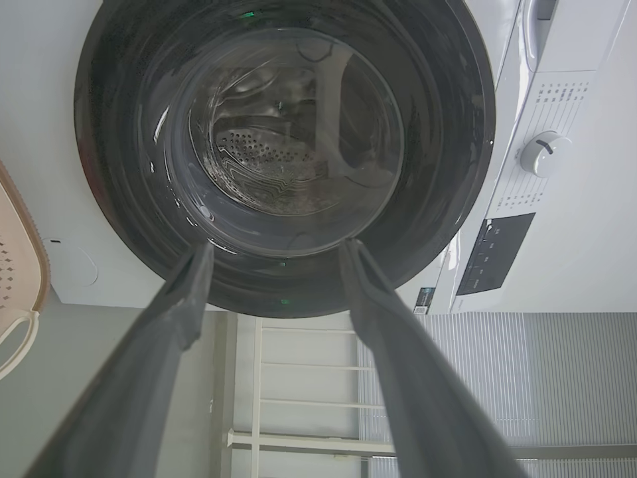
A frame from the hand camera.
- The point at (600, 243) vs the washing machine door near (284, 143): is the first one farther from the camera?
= Yes.
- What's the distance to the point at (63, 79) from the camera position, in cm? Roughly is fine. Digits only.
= 36
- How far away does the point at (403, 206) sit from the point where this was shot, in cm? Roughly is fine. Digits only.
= 45
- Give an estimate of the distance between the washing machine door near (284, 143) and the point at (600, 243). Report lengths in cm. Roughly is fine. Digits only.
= 56
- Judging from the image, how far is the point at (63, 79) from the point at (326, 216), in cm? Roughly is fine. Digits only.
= 40
